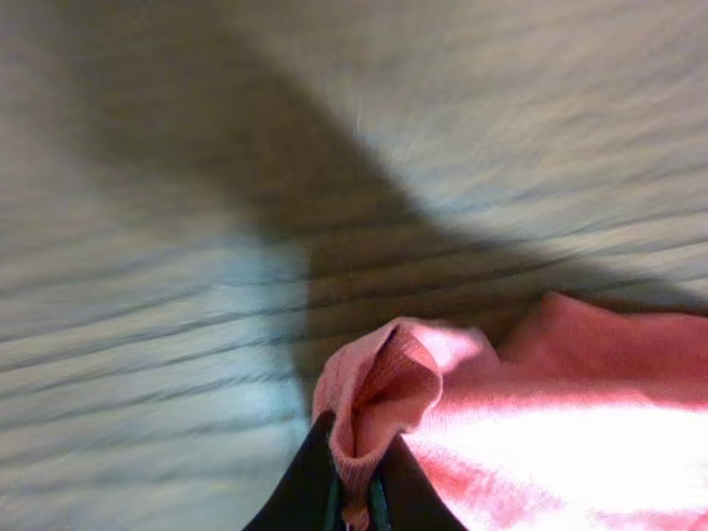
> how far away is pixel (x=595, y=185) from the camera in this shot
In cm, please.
Approx. 14.0 cm
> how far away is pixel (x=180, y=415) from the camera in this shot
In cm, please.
Approx. 15.0 cm
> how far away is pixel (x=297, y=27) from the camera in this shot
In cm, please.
Approx. 11.7 cm
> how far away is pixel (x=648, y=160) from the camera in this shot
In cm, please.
Approx. 14.0 cm
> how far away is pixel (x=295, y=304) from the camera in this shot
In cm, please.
Approx. 14.2 cm
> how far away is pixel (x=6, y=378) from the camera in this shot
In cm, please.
Approx. 13.9 cm
